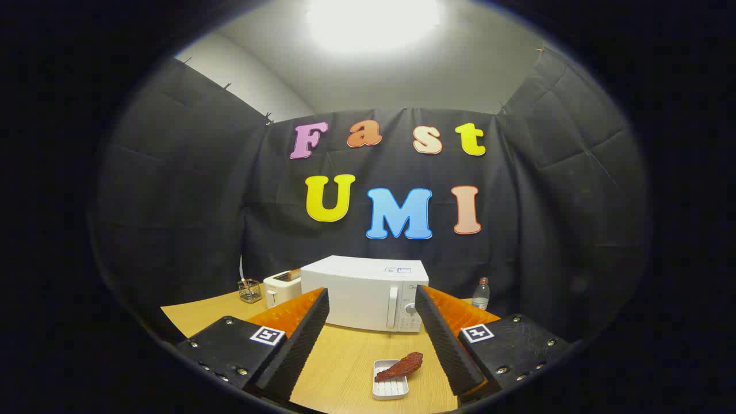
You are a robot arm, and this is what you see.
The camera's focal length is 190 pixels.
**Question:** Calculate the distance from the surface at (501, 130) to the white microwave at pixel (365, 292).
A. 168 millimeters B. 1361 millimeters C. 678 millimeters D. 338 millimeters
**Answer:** B.

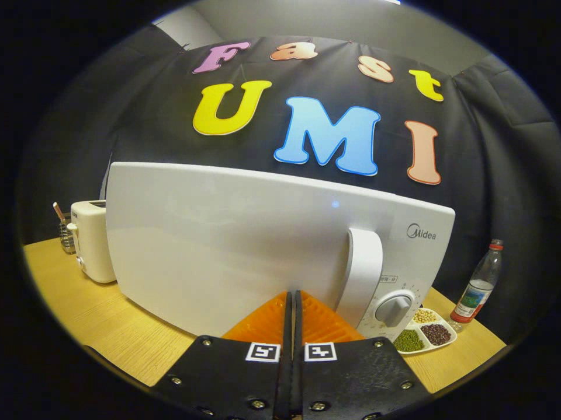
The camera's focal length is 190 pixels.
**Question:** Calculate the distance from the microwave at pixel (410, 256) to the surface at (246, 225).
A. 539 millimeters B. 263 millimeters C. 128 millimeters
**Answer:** C.

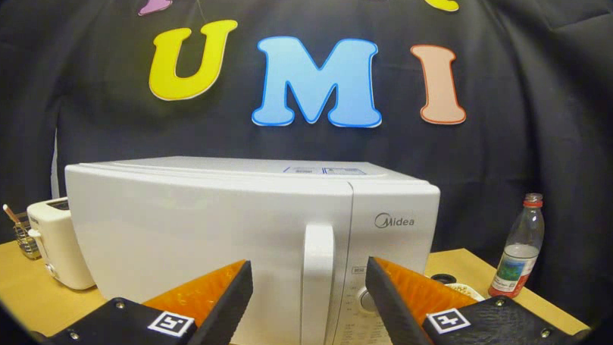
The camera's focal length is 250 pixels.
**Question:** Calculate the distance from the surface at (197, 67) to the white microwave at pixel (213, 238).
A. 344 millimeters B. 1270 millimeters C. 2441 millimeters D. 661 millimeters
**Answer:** D.

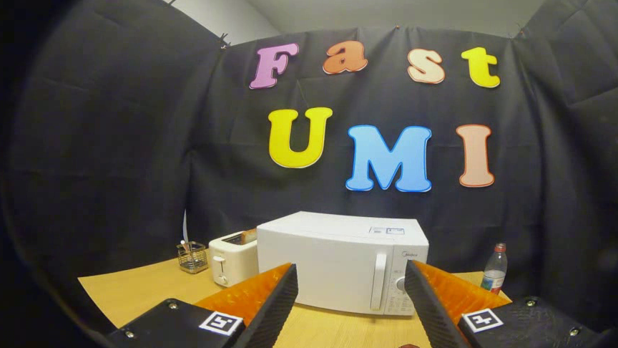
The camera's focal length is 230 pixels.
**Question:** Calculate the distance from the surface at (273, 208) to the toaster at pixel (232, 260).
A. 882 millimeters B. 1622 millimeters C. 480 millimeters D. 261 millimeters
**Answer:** C.

